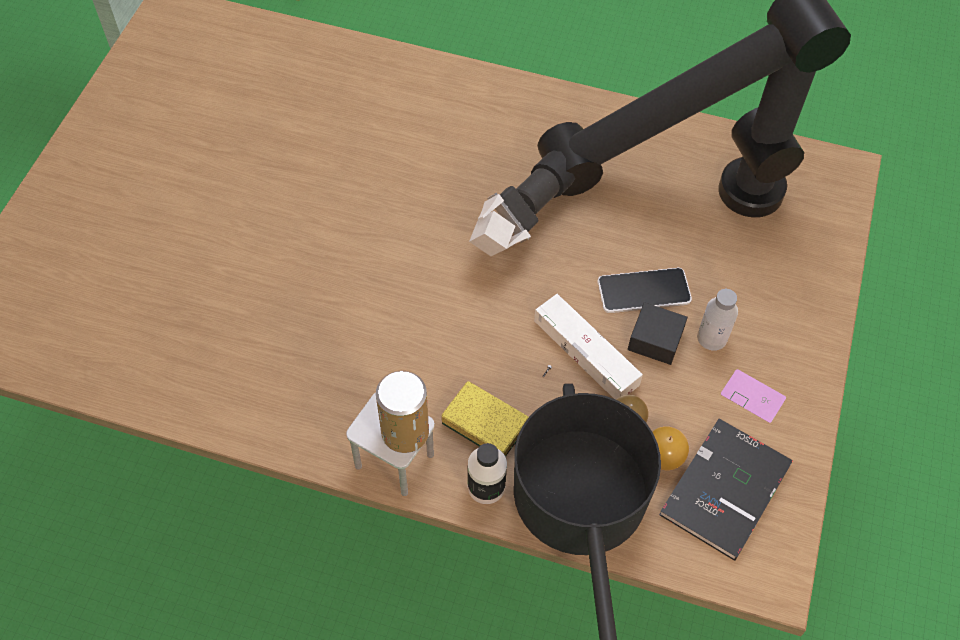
[request] depth of the sponge at (483, 418)
Give it in meters.
[reply] 1.66 meters
[request] Report the depth value at the phone at (644, 290). Give it in meters.
[reply] 1.81 meters
[request] For this image, determine the depth of the point at (723, 179). Give it in meters.
[reply] 1.89 meters
[request] Not the pixel distance, the real one: how far is the book at (726, 489) from the can at (403, 411)? Give it in meters.
[reply] 0.50 meters
[request] If I'm looking through this camera, how far away is the can at (403, 411)? Give it in meters.
[reply] 1.44 meters
[request] Going by depth from the camera, is the point at (274, 56) the nearer one relative to the book at (726, 489)?
[reply] nope
[request] Tell me how far it is between the sponge at (483, 418) and the point at (621, 434). Give it in meters.
[reply] 0.20 meters
[request] Could you check if the point at (737, 108) is closer to the camera than 7 meters?
[reply] yep
